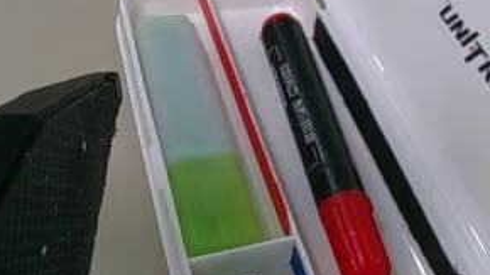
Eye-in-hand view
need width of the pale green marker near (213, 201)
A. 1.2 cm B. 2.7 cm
B.
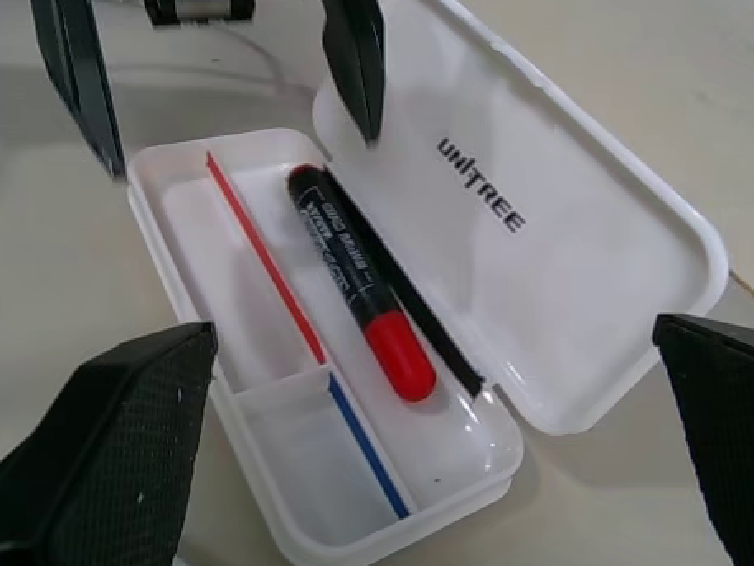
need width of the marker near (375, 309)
1.7 cm.
